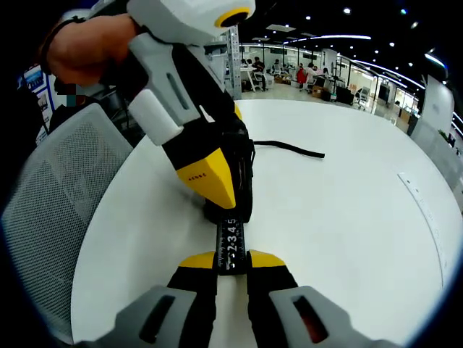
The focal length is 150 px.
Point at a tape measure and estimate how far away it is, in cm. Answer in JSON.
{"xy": [230, 249], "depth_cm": 11.5}
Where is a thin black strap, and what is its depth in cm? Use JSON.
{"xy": [270, 143], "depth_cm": 25.5}
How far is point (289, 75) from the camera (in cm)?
441.8
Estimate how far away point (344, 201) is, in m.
0.16
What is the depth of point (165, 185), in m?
0.20
